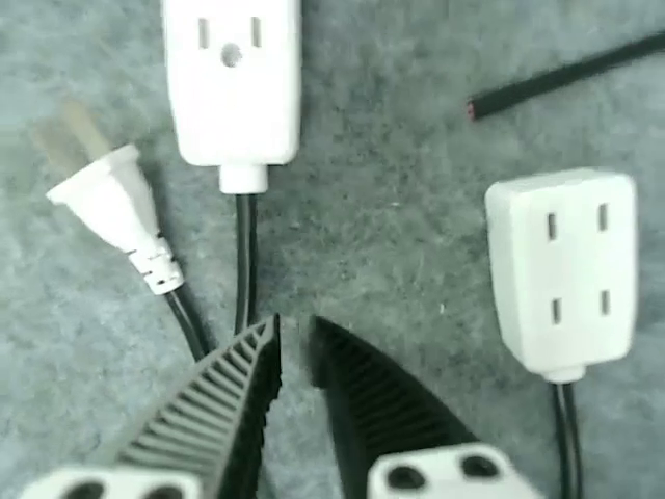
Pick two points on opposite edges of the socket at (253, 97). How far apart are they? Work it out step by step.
Physical size ≈ 2.8 cm
Edges: (169, 97), (300, 97)
Apparent size = 300 − 169 = 131 px
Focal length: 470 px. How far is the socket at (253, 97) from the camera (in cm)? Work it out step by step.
Depth = focal length × physical size / apparent size = 470 × 2.8 / 131 = 10.0 cm
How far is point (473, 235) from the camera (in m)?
0.12
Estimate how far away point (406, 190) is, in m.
0.12
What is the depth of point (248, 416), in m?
0.09
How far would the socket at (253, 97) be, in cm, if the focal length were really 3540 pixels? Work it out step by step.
Depth = focal length × physical size / apparent size = 3540 × 2.8 / 131 = 75.7 cm
